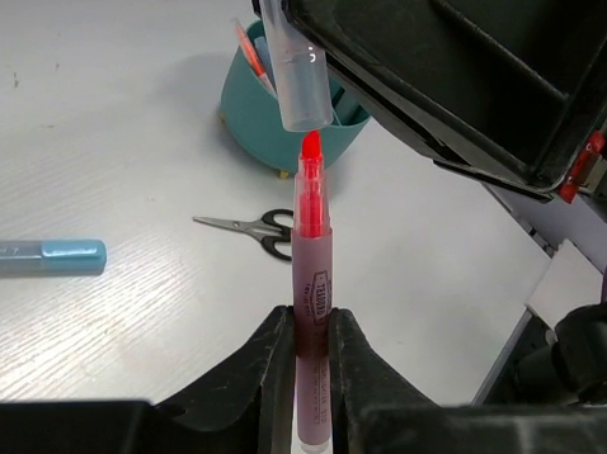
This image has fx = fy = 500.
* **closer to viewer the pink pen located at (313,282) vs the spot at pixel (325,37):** spot at pixel (325,37)
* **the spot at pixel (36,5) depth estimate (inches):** 20.6
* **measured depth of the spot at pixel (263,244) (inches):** 18.8
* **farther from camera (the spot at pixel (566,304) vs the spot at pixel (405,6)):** spot at pixel (566,304)
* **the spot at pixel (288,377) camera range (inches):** 4.5
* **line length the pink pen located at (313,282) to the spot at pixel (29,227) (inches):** 13.3
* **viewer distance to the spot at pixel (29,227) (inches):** 15.4
